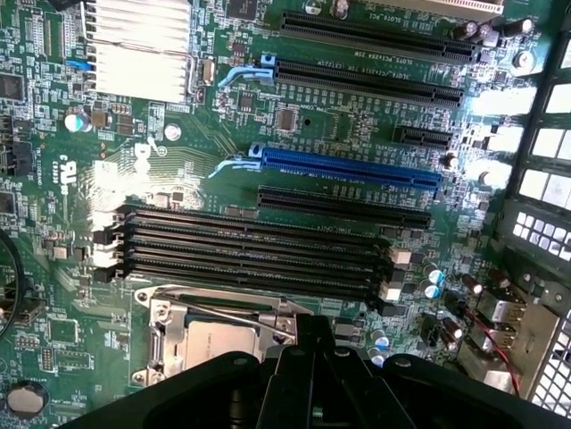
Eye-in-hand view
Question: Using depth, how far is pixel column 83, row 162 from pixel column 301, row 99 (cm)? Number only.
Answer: 11.4

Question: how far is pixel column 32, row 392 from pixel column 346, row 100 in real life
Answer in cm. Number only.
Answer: 24.7

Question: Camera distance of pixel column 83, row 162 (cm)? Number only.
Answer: 17.7

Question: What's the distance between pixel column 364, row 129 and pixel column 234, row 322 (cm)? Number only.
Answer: 12.6

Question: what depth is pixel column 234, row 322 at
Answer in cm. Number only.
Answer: 19.8

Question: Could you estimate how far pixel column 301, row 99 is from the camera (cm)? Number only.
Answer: 17.2

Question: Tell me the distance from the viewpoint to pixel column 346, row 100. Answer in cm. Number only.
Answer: 17.2

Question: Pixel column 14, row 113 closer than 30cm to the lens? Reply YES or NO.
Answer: YES

